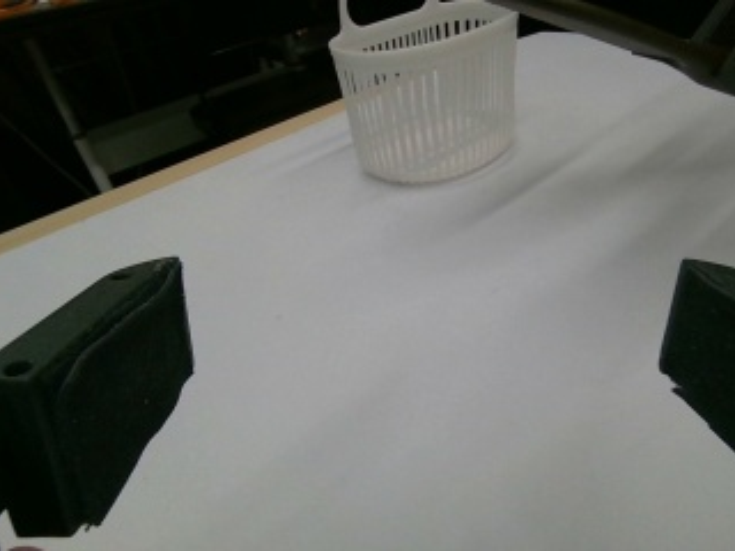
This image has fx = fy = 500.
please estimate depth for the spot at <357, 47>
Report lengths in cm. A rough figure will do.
36 centimeters
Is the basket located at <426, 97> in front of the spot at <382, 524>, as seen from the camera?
nope
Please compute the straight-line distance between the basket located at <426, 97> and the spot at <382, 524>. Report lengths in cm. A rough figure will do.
24 centimeters
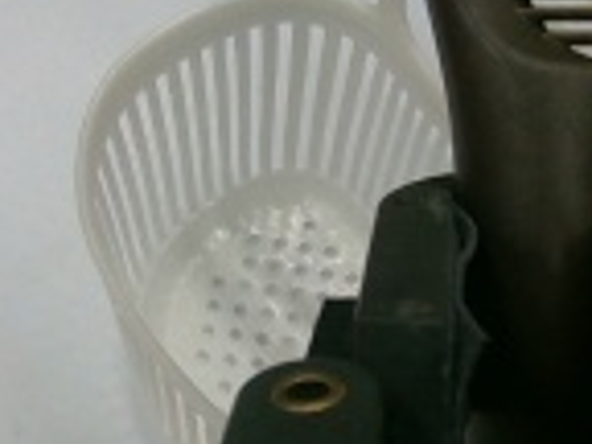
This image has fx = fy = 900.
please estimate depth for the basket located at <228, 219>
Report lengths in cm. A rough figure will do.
29 centimeters
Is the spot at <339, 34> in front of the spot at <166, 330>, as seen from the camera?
yep
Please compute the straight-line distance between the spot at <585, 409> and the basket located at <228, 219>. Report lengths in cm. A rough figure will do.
21 centimeters
